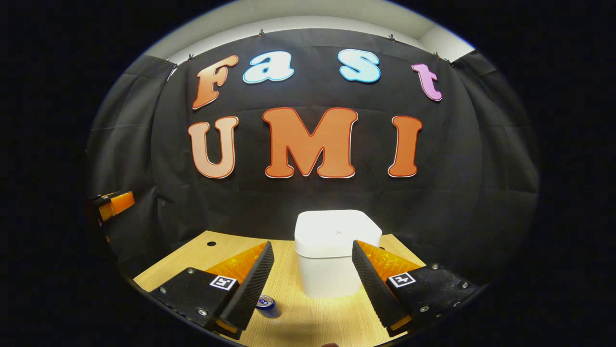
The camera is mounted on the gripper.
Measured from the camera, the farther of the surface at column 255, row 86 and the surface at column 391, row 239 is the surface at column 391, row 239.
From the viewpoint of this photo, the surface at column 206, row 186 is 62.1 cm away.
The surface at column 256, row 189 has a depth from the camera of 62.1 cm.
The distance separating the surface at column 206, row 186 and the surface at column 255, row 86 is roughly 55.6 cm.
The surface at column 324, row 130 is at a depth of 54.2 cm.
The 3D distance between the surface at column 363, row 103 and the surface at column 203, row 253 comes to 99.3 cm.
